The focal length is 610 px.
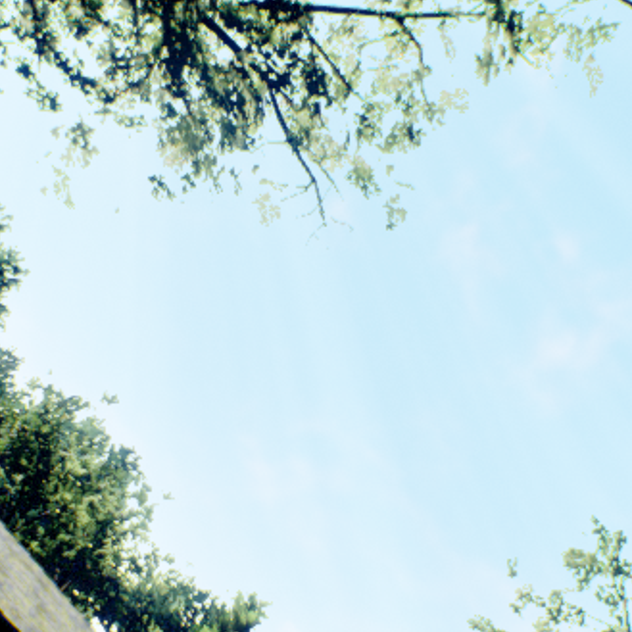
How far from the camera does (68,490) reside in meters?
52.8

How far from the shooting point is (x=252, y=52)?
15.5 m

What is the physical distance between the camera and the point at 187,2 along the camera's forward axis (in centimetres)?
1387

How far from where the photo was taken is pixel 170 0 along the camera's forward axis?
14.4m

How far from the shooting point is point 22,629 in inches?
645

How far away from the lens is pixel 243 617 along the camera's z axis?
59601 millimetres

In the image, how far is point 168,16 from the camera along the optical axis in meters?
14.1

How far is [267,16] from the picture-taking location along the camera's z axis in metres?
15.2

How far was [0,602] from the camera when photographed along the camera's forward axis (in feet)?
53.9
